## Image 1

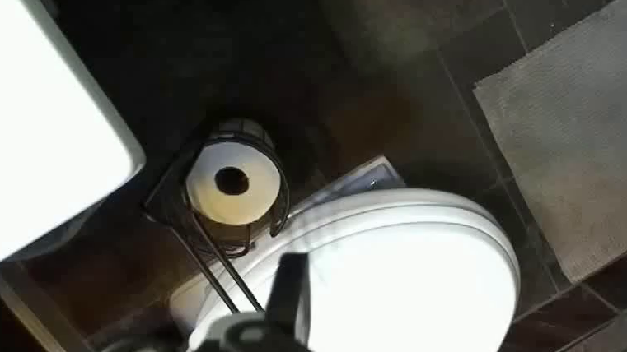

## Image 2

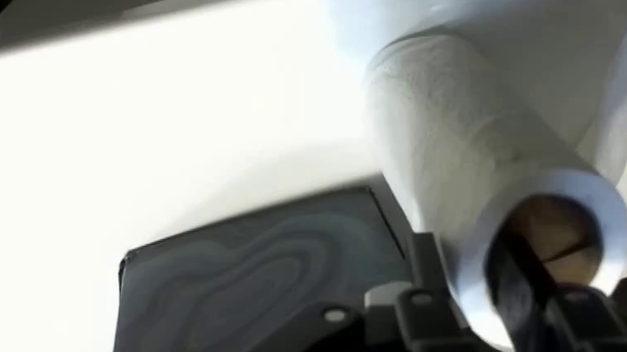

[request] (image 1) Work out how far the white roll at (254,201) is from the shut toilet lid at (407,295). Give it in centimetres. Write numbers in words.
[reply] twenty-six centimetres
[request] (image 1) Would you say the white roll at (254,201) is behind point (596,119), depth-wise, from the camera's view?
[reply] no
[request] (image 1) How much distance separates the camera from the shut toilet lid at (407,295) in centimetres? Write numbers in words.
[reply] seventy-nine centimetres
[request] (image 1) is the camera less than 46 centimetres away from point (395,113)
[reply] no
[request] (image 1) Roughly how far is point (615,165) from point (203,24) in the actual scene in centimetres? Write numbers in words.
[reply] eighty-five centimetres
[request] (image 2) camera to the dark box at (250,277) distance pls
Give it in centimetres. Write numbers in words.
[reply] twenty-four centimetres
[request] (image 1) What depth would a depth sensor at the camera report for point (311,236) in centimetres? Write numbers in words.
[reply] eighty centimetres
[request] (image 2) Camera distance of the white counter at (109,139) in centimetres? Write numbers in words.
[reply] twenty-four centimetres
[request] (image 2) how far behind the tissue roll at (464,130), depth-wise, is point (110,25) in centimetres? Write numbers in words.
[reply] five centimetres
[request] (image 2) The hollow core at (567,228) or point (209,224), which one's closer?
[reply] the hollow core at (567,228)
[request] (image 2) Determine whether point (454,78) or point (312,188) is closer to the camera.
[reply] point (454,78)
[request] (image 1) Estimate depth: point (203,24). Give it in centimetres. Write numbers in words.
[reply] one hundred ten centimetres
